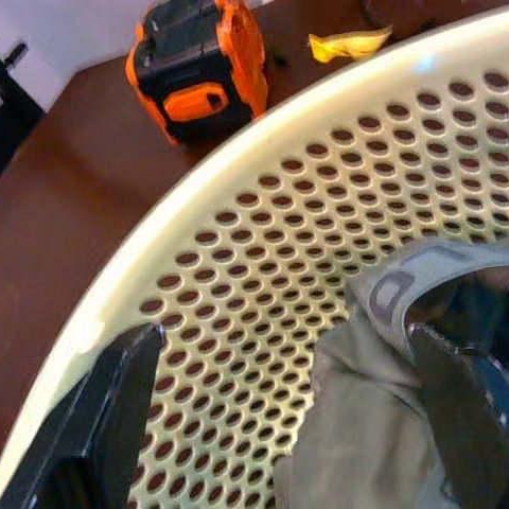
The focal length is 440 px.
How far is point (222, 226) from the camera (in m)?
0.188
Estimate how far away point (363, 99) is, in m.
0.174
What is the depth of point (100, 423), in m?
0.072
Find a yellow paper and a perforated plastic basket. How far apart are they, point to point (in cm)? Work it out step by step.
Yellow paper: pixel (355, 45), depth ≈ 38.6 cm
Perforated plastic basket: pixel (459, 135), depth ≈ 18.3 cm
Offset across the image ≈ 13.5 cm
Depth offset = 38.6 - 18.3 = 20.3 cm
Total distance = sqrt(offset across the image^2 + depth offset^2) = sqrt(13.5^2 + 20.3^2) = 24.4 cm
